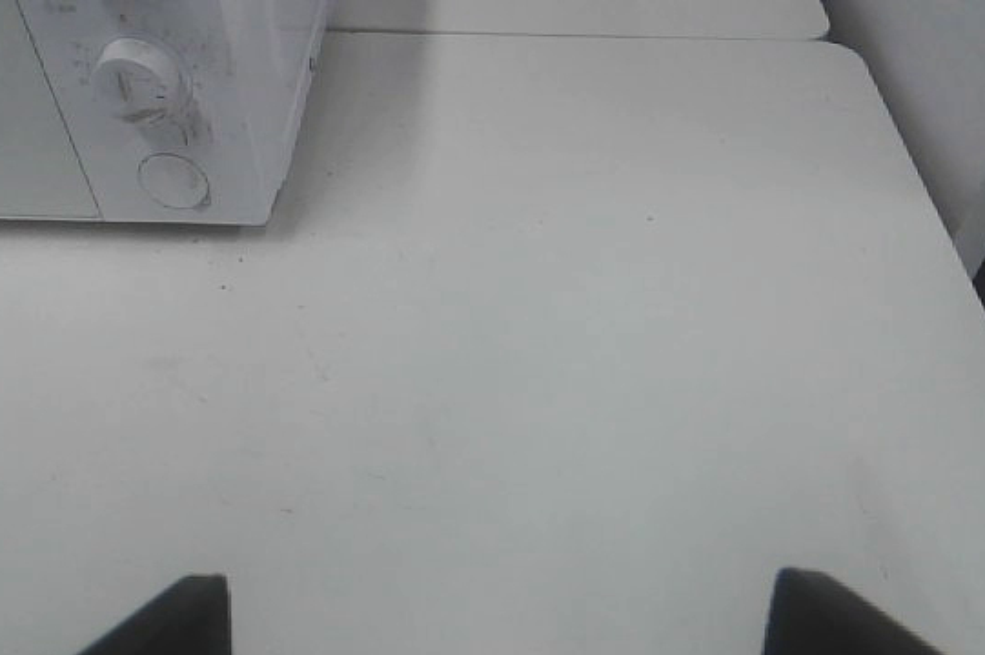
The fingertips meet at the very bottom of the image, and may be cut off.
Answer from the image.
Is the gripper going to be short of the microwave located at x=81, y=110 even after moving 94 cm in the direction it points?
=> no
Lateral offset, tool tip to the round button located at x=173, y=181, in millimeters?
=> Just about 166 mm left.
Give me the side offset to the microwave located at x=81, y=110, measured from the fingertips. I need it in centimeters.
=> It comes to 20.1 cm left.
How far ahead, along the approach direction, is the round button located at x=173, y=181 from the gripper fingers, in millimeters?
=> Approximately 404 mm.
